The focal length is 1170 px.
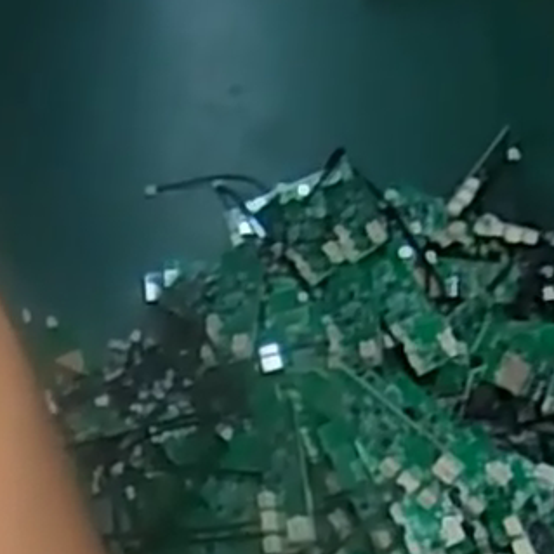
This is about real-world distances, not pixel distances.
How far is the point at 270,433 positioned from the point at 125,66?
0.946ft

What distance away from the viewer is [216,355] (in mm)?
526

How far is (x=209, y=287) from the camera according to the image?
0.56m

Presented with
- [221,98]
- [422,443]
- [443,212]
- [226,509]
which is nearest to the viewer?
[422,443]

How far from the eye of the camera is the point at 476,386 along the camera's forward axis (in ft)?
1.68

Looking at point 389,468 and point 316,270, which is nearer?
point 389,468

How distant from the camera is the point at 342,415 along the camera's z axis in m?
0.47

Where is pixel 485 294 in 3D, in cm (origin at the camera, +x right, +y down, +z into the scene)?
(9.8, 0.8, 55.9)

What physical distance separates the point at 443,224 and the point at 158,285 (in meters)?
0.14

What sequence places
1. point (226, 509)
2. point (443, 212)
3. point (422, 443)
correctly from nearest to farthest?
point (422, 443) → point (226, 509) → point (443, 212)

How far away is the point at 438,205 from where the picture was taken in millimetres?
571

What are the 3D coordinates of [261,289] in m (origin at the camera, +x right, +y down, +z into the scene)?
(-0.007, 0.005, 0.546)

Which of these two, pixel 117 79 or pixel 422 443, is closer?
pixel 422 443

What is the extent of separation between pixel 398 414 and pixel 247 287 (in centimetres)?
11.9

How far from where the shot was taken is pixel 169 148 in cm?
62.8

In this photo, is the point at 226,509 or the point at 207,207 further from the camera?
the point at 207,207

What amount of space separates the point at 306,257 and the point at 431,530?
0.15 meters

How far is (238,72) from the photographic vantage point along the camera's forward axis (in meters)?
0.64

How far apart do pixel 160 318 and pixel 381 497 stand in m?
0.15

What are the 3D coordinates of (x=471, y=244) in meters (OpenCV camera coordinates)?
(0.096, -0.017, 0.585)

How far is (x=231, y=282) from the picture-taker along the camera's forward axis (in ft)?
1.81

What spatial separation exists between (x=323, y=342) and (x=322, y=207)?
0.10m

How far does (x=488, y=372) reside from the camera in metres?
0.51
